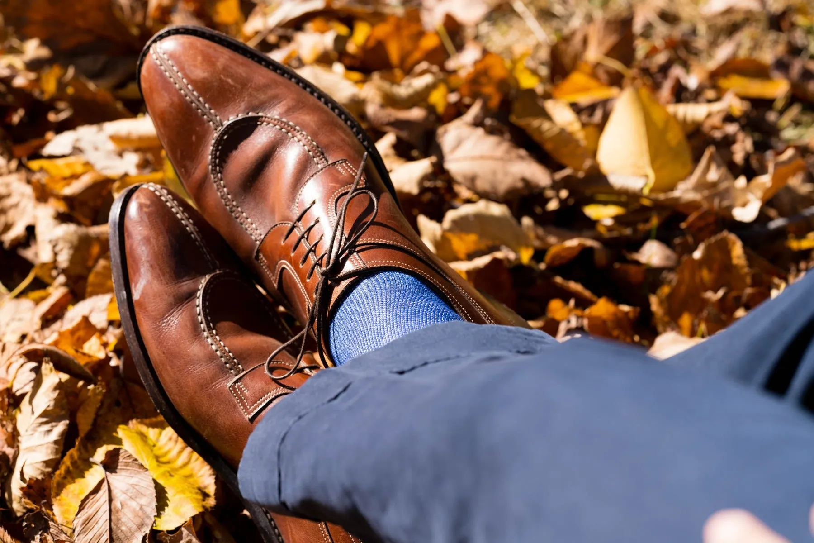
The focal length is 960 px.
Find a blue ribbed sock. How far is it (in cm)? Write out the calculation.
Position in the image: (383, 313)
Edges: (329, 336), (435, 294)
Apparent span = √((435 - 329)² + (336 - 294)²) = 114 px
Physical span ≈ 6.1 cm
Depth = focal length × physical span / apparent span = 960 × 6.1 / 114 = 51.4 cm
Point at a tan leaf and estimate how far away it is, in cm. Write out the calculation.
Position in the image: (38, 434)
Edges: (17, 514), (53, 367)
Apparent span = √((53 - 17)² + (514 - 367)²) = 151 px
Physical span ≈ 7.8 cm
Depth = focal length × physical span / apparent span = 960 × 7.8 / 151 = 49.6 cm
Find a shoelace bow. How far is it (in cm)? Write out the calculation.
Position in the image: (324, 271)
Edges: (283, 385), (365, 154)
Apparent span = √((365 - 283)² + (385 - 154)²) = 245 px
Physical span ≈ 13.6 cm
Depth = focal length × physical span / apparent span = 960 × 13.6 / 245 = 53.3 cm
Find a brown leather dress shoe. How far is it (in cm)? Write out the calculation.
Position in the image: (286, 176)
Edges: (149, 42), (513, 322)
Apparent span = √((513 - 149)² + (322 - 42)²) = 459 px
Physical span ≈ 27.8 cm
Depth = focal length × physical span / apparent span = 960 × 27.8 / 459 = 58.1 cm
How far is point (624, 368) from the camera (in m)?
0.341
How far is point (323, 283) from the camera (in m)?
0.527
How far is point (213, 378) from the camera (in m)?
0.529
